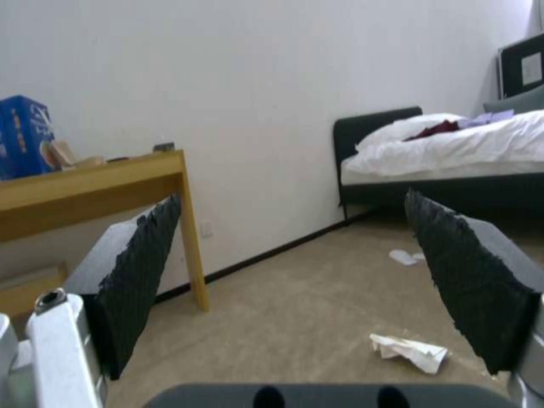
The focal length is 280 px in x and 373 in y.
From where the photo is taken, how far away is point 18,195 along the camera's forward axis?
1.351 metres

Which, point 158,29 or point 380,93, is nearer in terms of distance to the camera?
point 158,29

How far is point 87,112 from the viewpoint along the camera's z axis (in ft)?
6.066

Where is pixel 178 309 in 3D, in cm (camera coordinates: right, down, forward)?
(-65.4, 54.5, 191.0)

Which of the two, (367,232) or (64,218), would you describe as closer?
(64,218)

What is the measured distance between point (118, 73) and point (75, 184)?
29.63 inches

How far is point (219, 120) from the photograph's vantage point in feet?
7.476

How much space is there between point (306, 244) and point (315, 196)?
37.0cm

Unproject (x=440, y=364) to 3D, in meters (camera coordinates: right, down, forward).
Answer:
(0.586, 0.421, 0.959)

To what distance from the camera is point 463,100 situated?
12.634 ft

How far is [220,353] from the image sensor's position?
51.73 inches

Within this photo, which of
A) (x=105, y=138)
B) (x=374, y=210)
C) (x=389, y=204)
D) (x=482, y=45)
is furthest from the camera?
(x=482, y=45)

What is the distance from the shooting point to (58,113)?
5.828 ft

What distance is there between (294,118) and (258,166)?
0.514 meters

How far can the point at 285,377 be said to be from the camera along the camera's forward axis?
107.6 centimetres

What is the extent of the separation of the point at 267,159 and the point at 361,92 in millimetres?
1288

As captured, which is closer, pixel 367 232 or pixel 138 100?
pixel 138 100

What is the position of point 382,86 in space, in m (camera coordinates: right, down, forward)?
(1.240, -1.002, 3.125)

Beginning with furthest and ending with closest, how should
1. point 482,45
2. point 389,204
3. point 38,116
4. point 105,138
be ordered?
point 482,45 → point 389,204 → point 105,138 → point 38,116

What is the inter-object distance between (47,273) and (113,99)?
0.939 metres

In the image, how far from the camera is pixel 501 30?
429.8cm

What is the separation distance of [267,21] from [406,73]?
185.2cm

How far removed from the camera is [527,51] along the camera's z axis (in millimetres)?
3960
